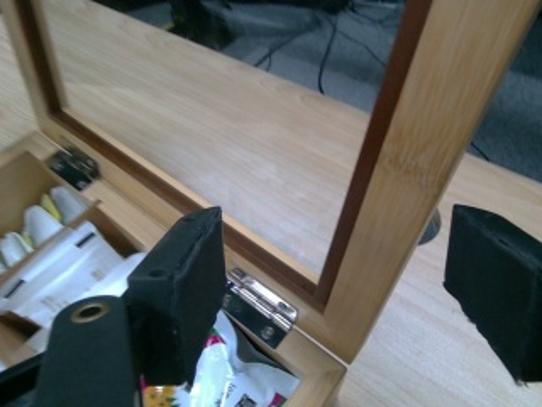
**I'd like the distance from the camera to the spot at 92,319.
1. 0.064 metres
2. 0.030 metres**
1

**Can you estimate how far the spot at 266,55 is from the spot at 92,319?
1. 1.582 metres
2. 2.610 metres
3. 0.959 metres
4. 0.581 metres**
1

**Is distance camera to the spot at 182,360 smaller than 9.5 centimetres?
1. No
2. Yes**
2

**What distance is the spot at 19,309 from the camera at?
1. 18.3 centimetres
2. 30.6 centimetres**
1

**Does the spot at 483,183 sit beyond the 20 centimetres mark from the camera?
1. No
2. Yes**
2

